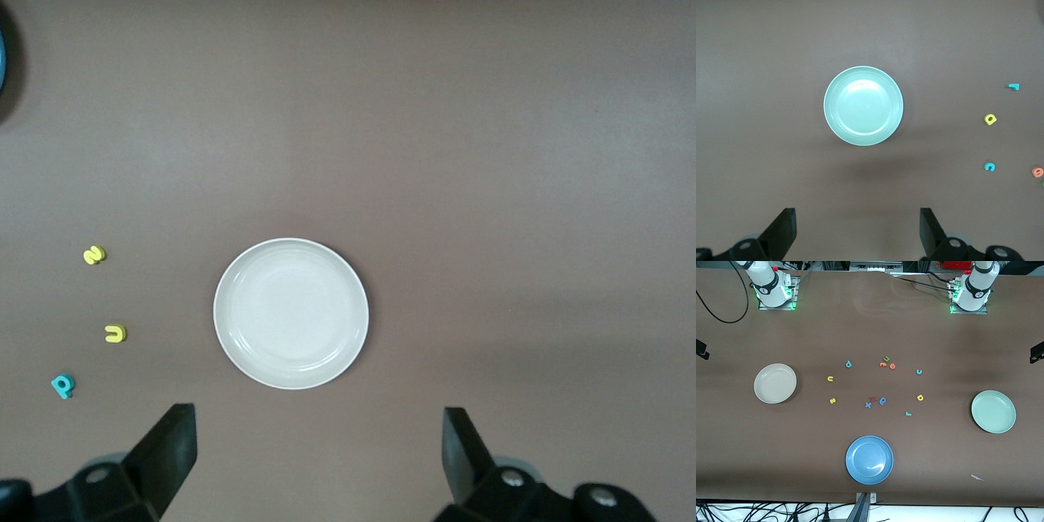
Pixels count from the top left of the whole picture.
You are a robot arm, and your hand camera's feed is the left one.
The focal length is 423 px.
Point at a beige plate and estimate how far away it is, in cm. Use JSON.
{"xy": [290, 314], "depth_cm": 55.3}
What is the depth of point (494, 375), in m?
0.56
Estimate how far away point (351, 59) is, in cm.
51.4
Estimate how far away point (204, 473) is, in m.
0.60
